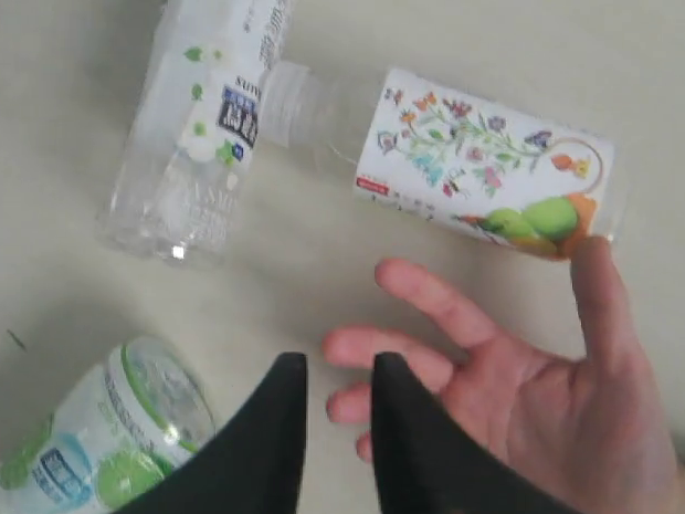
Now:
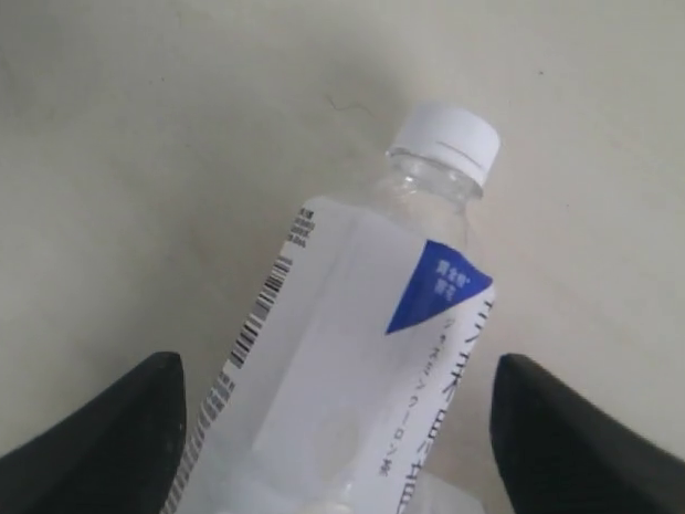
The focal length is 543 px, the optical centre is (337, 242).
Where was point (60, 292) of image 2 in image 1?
[60, 27]
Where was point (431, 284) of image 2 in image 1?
out of view
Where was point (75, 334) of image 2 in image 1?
[74, 50]
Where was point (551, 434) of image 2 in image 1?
on the gripper
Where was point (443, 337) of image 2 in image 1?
out of view
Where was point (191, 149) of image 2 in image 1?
out of view
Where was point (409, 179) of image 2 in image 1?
out of view
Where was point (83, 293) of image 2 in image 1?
[74, 25]
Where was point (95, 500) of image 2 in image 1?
on the gripper
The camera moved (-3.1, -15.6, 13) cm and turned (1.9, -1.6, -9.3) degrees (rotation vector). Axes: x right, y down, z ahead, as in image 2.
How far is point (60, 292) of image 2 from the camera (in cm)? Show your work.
Same point in image 1: (60, 27)
Lens distortion: small
With the camera's turn undone = (60, 27) rotated by (-1.9, 1.6, 9.3) degrees = (118, 11)
Parallax in y = 11 - 292 = -281 px
Pixels from centre = 11 - 242 = -231 px
Depth = (focal length × move down - pixels from centre × move ahead) / parallax = (543 × (-15.6) - (-231) × 13) / (-281) = (-8470.8 - (-3003)) / (-281) = -5467.8 / (-281) = 19.5 cm
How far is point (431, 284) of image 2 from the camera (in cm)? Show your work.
Same point in image 1: out of view, so can't triangulate
Depth ≈ 14.1 cm
